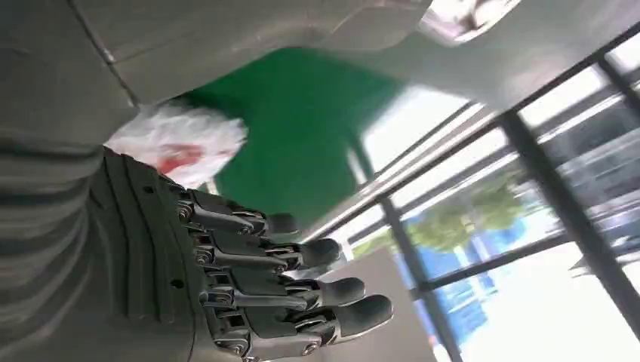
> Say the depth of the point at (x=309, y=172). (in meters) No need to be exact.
0.60 m.
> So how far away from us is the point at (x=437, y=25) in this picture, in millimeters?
198 mm.
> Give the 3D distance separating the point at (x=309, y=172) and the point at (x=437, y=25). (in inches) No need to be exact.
16 in.
